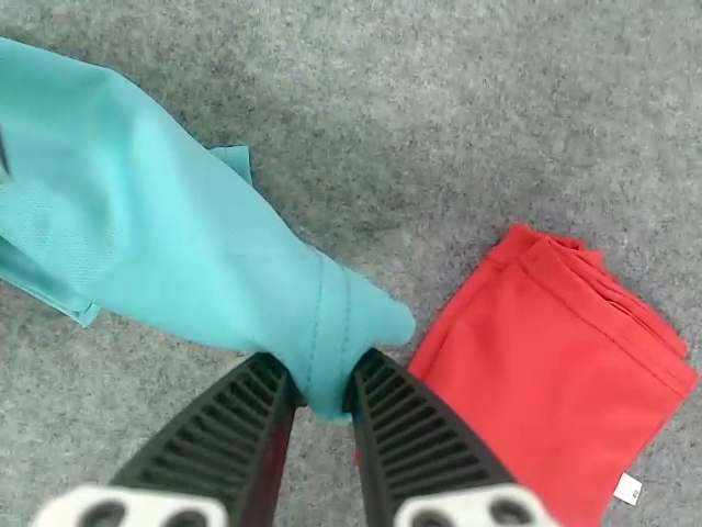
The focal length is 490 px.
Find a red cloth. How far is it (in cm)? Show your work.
Position in the image: (556, 365)
Opposite edges: (468, 279), (642, 448)
Apparent size = √((642 − 468)² + (448 − 279)²) = 243 px
Actual size ≈ 14.9 cm
Depth = focal length × actual size ÷ apparent size = 490 × 14.9 ÷ 243 = 30.0 cm
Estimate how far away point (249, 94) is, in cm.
26.6
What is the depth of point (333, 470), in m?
0.29
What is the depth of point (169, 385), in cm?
27.0
